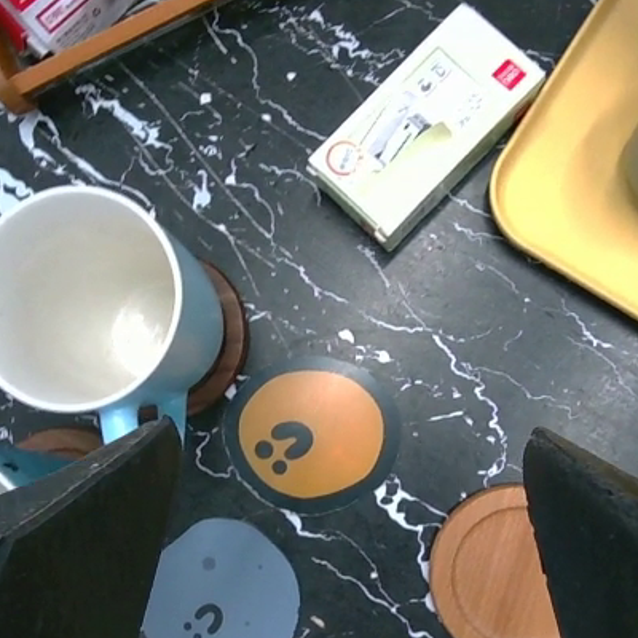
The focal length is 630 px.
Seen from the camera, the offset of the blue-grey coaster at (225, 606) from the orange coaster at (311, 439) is 44 millimeters to the left, 85 millimeters down and 6 millimeters back.
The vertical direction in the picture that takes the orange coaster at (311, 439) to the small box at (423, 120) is up.
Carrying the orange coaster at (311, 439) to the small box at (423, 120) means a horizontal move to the right in the frame.
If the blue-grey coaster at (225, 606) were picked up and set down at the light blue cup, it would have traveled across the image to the left.
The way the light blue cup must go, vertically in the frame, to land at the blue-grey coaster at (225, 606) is down.
